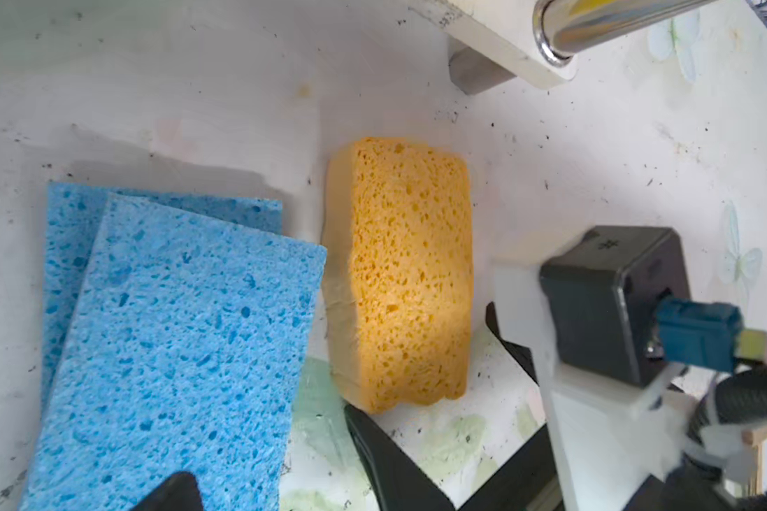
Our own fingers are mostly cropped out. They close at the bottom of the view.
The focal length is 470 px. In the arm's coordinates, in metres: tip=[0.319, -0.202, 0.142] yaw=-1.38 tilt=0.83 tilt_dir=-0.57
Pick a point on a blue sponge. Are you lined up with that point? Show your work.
Blue sponge: pixel (177, 374)
Where the gripper would land, going straight down: (264, 403)
Offset right in the picture ~ -0.029 m
Offset up in the picture ~ 0.014 m
Picture right, in the arm's axes = (cos(yaw), sin(yaw)) = (cos(-1.38), sin(-1.38)) = (0.190, -0.982)
Picture up, in the arm's axes = (-sin(yaw), cos(yaw)) = (0.982, 0.190)
Move = offset right * picture right + offset up * picture up = -0.029 * (0.190, -0.982) + 0.014 * (0.982, 0.190) = (0.008, 0.031) m
New position = tip + move = (0.319, -0.202) + (0.008, 0.031) = (0.327, -0.171) m
Distance to move = sqrt(0.008**2 + 0.031**2) = 0.032 m
Lined up (within 0.02 m)? 0.032 >= 0.02, so no
